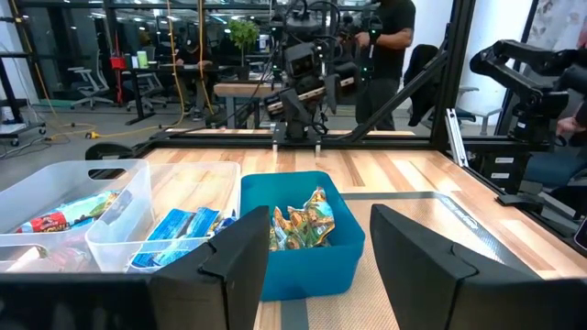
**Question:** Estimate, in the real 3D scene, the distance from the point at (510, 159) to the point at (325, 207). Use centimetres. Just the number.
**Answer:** 65

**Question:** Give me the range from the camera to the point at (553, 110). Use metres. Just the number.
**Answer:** 0.66

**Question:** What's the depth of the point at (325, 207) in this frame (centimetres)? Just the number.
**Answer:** 37

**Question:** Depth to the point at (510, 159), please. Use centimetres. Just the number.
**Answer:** 76

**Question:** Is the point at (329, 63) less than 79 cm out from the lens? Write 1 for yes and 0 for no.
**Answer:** 1

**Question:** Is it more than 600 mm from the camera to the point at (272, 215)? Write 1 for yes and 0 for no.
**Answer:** 0

